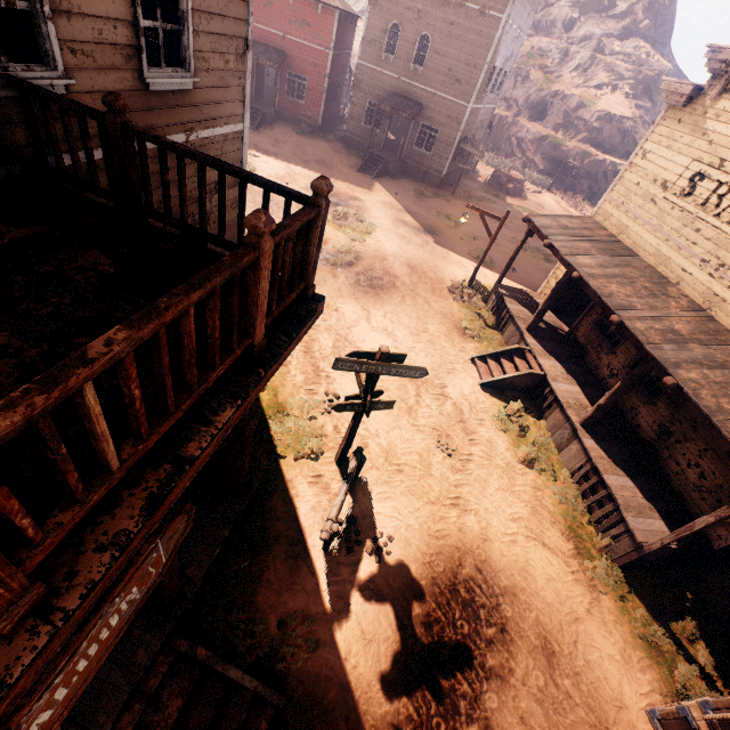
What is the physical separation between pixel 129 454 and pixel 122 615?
1.12 m

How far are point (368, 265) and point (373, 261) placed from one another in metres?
0.47

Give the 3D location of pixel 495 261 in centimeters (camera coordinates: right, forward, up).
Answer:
(678, 1895, 536)

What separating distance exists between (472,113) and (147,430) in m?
27.8

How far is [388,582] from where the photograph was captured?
6.57 m

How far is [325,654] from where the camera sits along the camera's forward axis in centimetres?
559

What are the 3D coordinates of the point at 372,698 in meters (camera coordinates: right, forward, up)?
(0.11, 5.38, -4.92)

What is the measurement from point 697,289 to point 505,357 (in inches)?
194

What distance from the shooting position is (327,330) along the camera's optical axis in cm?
1125

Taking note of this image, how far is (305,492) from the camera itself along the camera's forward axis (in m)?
7.35

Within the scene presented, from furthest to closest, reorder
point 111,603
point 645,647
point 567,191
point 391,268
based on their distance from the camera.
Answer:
point 567,191 > point 391,268 > point 645,647 > point 111,603

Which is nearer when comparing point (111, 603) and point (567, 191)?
point (111, 603)

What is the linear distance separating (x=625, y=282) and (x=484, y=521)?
284 inches

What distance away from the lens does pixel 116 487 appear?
6.37 ft

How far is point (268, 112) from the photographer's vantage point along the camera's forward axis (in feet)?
80.4

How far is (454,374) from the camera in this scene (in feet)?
37.3

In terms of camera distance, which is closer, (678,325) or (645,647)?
(645,647)

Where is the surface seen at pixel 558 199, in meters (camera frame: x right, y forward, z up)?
(17.46, 32.97, 14.99)

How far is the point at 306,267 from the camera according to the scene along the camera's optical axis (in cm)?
339

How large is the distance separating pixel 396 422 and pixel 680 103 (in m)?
12.0

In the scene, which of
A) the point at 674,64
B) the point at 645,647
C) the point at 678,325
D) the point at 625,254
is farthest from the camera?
the point at 674,64

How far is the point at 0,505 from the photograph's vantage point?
4.08 ft

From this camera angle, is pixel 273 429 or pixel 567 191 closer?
pixel 273 429
